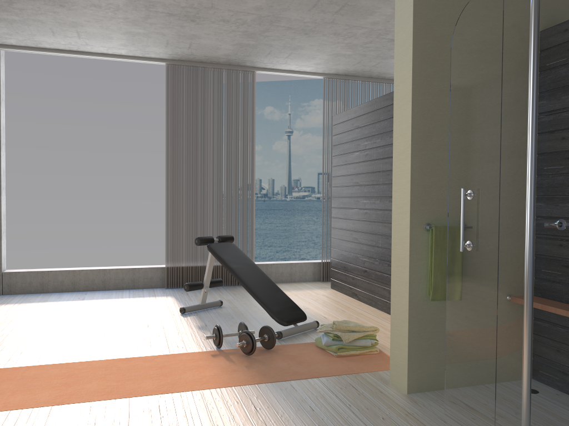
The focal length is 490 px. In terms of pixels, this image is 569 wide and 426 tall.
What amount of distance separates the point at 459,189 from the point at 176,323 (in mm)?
2888

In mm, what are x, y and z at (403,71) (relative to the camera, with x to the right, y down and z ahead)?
(687, -818, 2839)

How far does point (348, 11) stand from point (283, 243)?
32.2 m

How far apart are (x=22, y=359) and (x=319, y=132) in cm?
3311

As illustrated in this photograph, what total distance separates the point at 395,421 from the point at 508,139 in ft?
4.79

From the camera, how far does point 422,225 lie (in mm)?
2802

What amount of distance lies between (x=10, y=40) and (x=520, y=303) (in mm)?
5468

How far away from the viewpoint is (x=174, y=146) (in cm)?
597

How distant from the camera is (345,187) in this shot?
225 inches

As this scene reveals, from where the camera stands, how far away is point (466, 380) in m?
2.35

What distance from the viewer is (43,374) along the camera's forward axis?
121 inches

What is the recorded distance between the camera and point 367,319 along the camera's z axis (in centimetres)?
457

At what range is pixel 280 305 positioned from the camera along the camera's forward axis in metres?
4.14

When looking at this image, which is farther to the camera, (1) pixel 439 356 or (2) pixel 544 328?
(1) pixel 439 356

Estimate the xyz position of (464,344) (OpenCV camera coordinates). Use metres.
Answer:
(0.86, 0.63, 2.37)

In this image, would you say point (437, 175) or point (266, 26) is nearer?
point (437, 175)

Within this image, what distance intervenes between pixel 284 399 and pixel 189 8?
3328mm

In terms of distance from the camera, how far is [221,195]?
616 cm

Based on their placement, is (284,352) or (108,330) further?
(108,330)

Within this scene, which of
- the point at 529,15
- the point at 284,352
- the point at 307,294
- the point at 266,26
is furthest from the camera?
the point at 307,294

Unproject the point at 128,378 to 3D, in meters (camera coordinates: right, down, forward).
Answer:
(-0.95, 1.01, 3.01)

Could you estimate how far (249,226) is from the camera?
6275mm

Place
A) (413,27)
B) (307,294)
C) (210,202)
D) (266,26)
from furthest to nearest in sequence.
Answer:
(210,202), (307,294), (266,26), (413,27)
